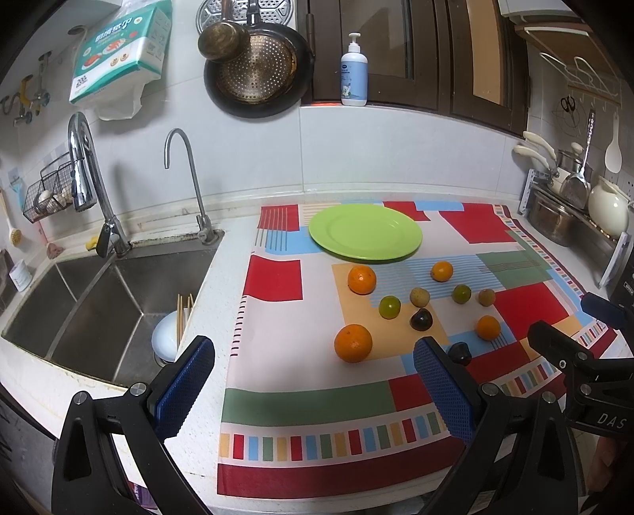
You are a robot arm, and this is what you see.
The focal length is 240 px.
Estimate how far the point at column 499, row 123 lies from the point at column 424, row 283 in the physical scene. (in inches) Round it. I'd say 25 in.
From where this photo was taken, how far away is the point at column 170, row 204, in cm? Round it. 54 cm from the camera.
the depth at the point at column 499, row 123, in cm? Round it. 49 cm.
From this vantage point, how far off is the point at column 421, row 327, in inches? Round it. Estimated at 11 in.
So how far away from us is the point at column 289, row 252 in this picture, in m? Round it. I'd say 0.43 m.
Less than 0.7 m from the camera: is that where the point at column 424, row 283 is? Yes
